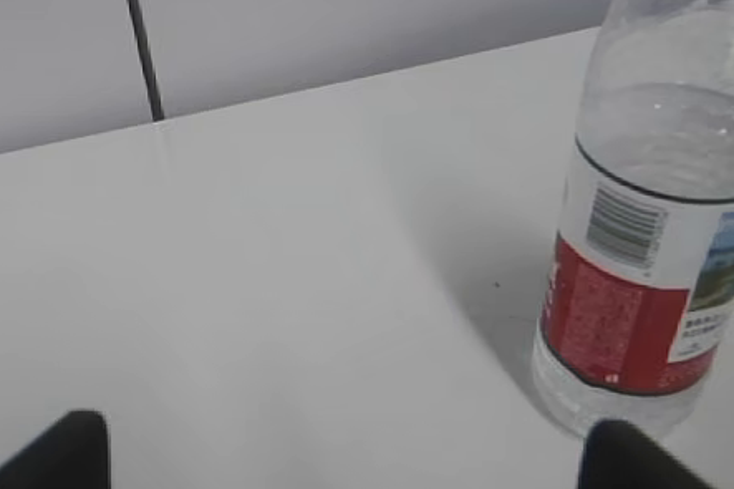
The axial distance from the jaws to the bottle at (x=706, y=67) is 12.0 centimeters.
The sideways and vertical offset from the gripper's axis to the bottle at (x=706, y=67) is 9.4 centimeters right and 4.0 centimeters up.
